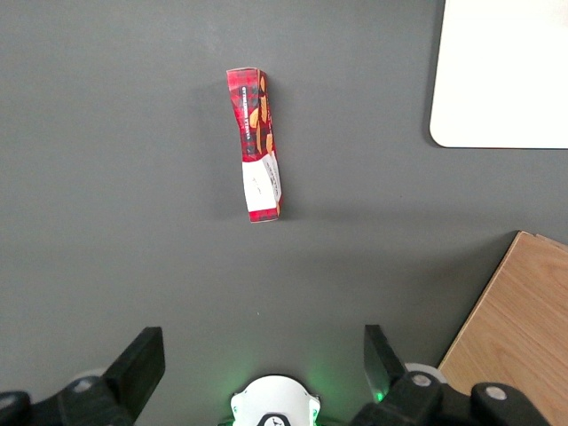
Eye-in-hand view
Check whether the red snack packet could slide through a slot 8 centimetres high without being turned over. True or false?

false

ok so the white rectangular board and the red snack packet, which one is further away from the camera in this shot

the white rectangular board

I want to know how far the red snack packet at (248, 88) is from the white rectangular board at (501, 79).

roughly 39.7 centimetres

